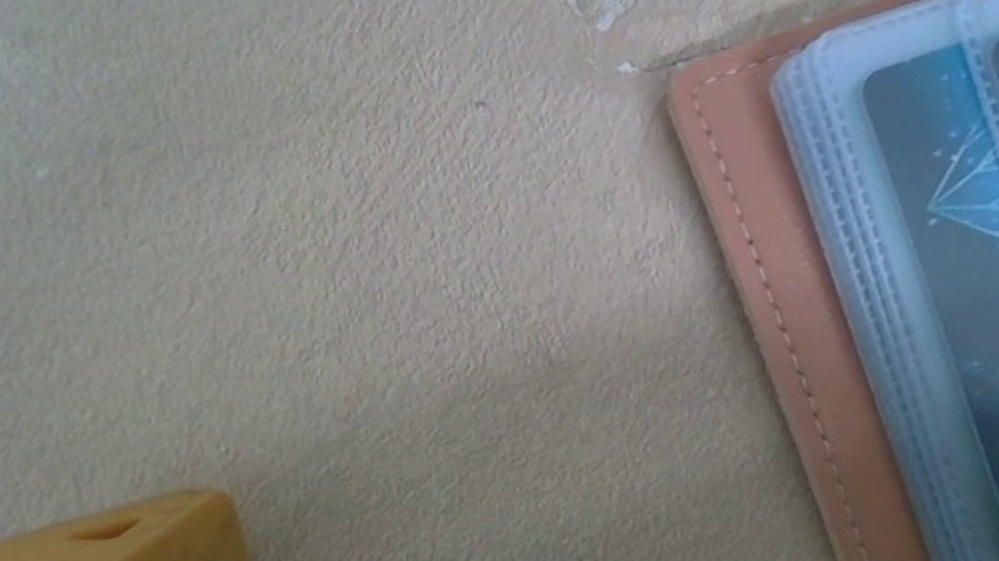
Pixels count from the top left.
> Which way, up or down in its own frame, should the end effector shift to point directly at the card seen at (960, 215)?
It's up in the gripper's frame.
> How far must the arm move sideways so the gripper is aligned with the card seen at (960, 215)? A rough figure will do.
About 4 centimeters right.
